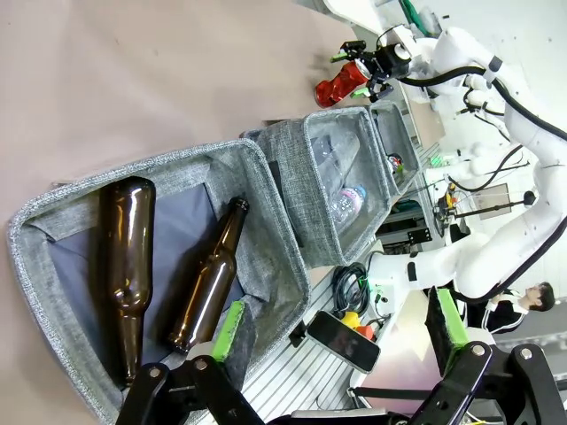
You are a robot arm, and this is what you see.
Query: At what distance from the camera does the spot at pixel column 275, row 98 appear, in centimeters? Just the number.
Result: 55.2
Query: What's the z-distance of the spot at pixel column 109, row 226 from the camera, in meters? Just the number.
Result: 0.261
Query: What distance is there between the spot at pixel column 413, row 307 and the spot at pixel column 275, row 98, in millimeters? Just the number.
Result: 898
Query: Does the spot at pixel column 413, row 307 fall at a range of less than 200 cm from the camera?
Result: yes
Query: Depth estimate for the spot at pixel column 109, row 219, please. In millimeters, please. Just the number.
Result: 261
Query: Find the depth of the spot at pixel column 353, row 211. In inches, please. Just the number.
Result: 25.7
